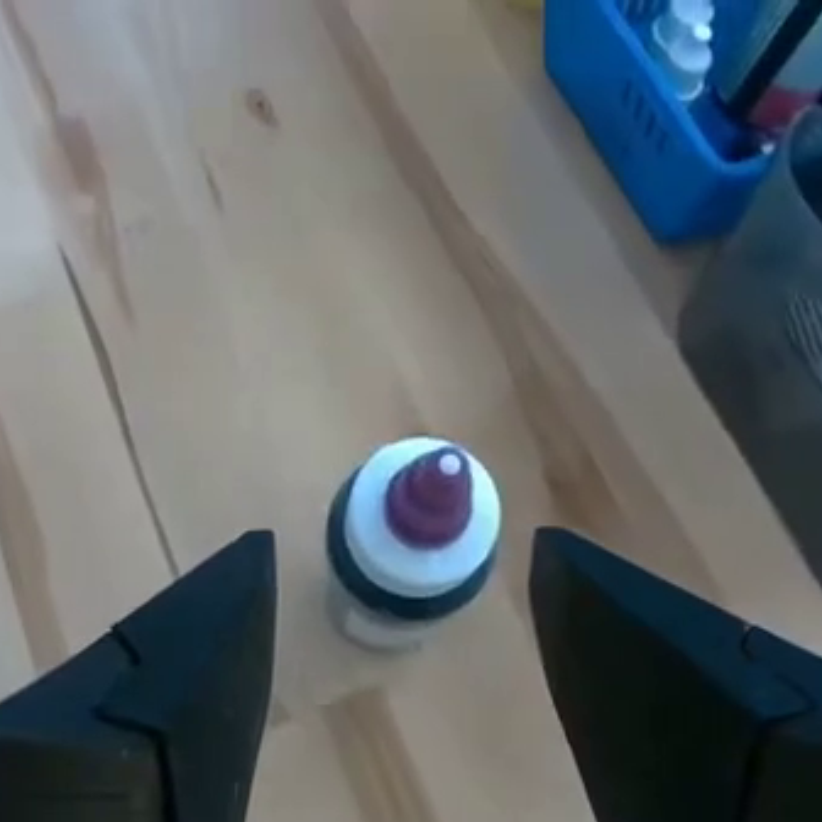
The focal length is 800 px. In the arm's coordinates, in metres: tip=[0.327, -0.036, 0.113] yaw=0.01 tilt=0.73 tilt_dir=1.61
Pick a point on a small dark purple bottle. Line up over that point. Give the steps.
Small dark purple bottle: at (409, 544)
Spot straight below the gripper: (405, 617)
Error right in the picture ≈ 0.000 m
Error up in the picture ≈ 0.010 m
Picture right, in the arm's axes = (cos(yaw), sin(yaw)) = (cos(0.01), sin(0.01)) = (1.000, 0.010)
Picture up, in the arm's axes = (-sin(yaw), cos(yaw)) = (-0.010, 1.000)
Move = error right × picture right + error up × picture up = 0.000 × (1.000, 0.010) + 0.010 × (-0.010, 1.000) = (0.000, 0.010) m
Goal = tip + move = (0.327, -0.036) + (0.000, 0.010) = (0.327, -0.026) m
Length of the move = √(0.000² + 0.010²) = 0.010 m
Lined up before moving (within 0.02 m)? 0.010 < 0.02, so yes
